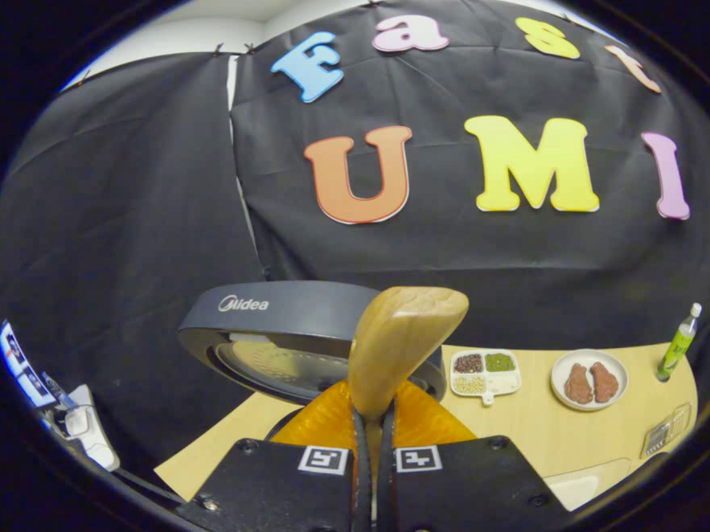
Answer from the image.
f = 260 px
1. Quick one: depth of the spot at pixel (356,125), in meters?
0.631 meters.
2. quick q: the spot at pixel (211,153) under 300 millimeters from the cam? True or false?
False.
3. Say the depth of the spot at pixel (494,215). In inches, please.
23.5 inches.
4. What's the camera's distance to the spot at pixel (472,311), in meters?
0.692 meters.
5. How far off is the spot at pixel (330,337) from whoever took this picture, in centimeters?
12.4 centimeters.
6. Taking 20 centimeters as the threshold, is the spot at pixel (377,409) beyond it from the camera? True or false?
False.
